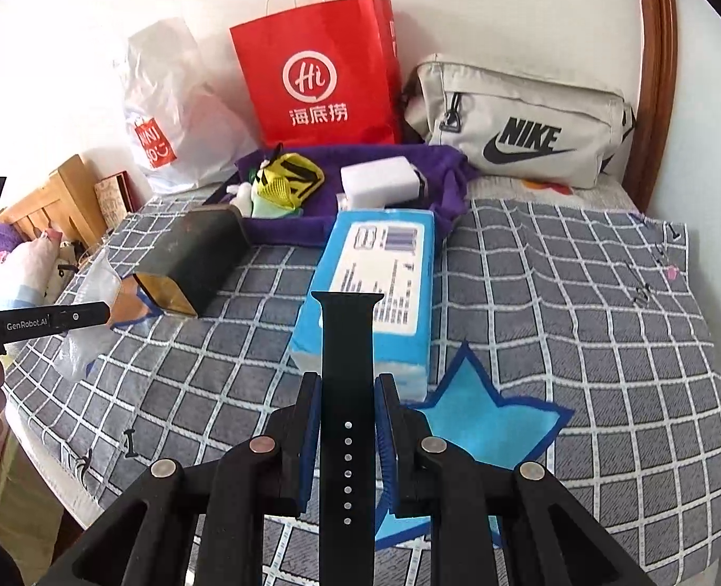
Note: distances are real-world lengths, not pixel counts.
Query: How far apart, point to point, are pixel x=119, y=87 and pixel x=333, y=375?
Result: Around 23.0 in.
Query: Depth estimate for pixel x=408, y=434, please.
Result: Around 3.2 in.
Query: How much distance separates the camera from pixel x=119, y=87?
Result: Around 13.5 in.
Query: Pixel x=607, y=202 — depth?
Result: Around 15.0 in.
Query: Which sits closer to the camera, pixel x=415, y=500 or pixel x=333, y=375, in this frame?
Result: Pixel x=415, y=500.
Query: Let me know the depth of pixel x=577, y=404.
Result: Around 7.6 in.
